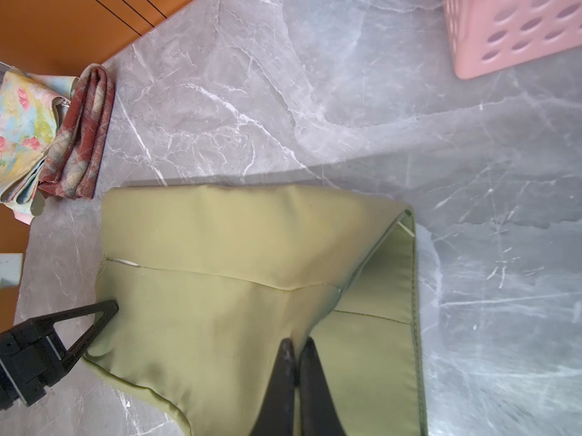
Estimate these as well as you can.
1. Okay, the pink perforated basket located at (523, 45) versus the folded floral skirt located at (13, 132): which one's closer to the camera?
The pink perforated basket is nearer the lens.
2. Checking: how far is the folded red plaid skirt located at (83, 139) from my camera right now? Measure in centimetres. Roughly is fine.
Depth: 41 centimetres.
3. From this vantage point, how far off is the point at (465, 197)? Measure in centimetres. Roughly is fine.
Looks like 16 centimetres.
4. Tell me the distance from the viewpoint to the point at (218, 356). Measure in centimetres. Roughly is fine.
The depth is 24 centimetres.
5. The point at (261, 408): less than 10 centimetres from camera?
yes
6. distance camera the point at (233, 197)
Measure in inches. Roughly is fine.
Roughly 9 inches.
